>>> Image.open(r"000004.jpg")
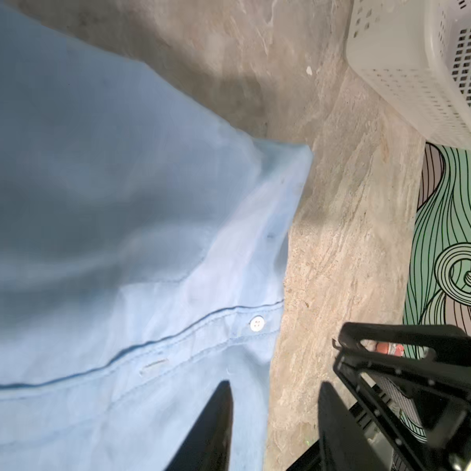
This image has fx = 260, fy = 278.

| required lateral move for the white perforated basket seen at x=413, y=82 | Right. |
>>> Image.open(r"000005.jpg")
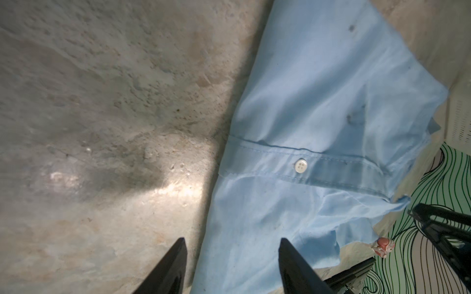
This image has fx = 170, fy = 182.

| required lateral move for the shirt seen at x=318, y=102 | Right. |
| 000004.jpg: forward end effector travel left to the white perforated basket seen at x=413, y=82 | 23.6 cm. |
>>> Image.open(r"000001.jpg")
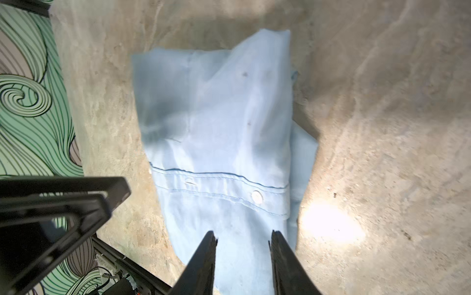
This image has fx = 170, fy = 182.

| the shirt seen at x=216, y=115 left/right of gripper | Left. |
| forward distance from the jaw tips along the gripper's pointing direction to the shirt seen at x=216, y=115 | 7.7 cm. |
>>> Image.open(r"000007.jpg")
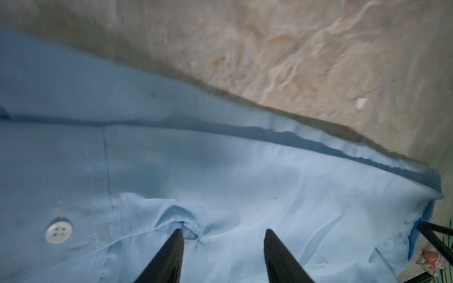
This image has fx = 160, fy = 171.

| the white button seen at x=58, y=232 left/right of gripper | Left. |
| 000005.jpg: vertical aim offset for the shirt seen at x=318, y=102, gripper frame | 6.4 cm up. |
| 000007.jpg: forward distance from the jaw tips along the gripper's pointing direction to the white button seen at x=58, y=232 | 1.2 cm. |
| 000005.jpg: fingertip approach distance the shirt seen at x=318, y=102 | 5.9 cm. |
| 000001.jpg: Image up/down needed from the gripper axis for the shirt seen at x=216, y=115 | Up. |
